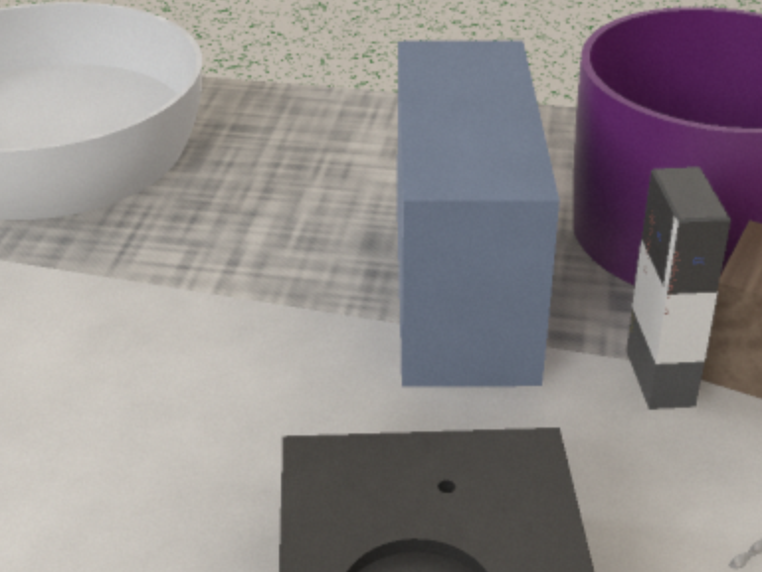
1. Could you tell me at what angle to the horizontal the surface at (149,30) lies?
84 deg
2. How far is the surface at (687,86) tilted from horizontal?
88 deg
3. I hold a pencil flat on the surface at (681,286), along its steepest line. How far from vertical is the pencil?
0 deg
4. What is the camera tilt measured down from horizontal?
36 deg
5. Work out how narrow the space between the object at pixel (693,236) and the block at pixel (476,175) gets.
1 inch
